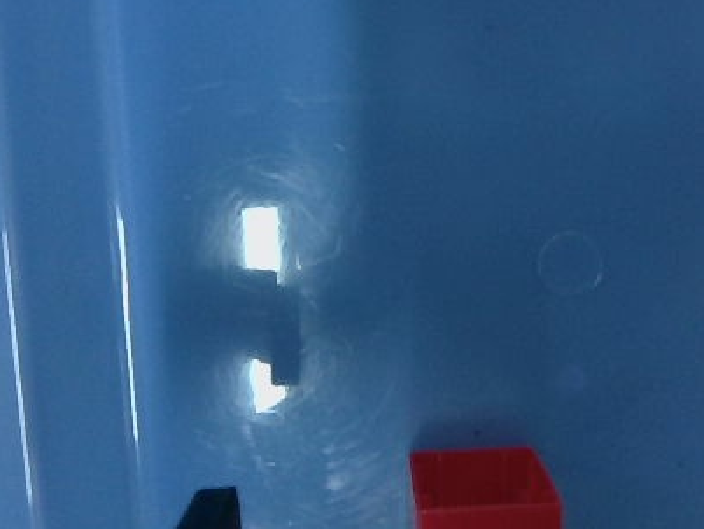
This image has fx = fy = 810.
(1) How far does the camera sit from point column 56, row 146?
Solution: 17.8 cm from the camera.
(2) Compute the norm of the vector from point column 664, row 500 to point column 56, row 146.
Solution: 16.9 cm
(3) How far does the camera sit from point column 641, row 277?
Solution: It's about 19.7 cm away.
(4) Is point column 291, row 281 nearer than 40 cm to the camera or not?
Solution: yes
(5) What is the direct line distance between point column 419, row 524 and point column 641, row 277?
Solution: Around 8.0 cm.
